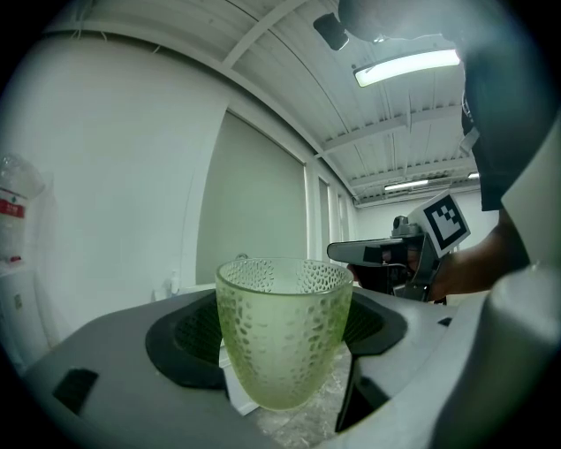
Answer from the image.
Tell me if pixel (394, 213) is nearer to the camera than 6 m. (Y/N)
Y

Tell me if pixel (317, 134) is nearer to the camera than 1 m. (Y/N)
N

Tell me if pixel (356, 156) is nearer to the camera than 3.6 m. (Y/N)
Y

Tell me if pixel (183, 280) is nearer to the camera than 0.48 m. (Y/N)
N

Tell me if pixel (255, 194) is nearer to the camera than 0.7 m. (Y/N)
N

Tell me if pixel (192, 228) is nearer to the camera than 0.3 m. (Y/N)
N

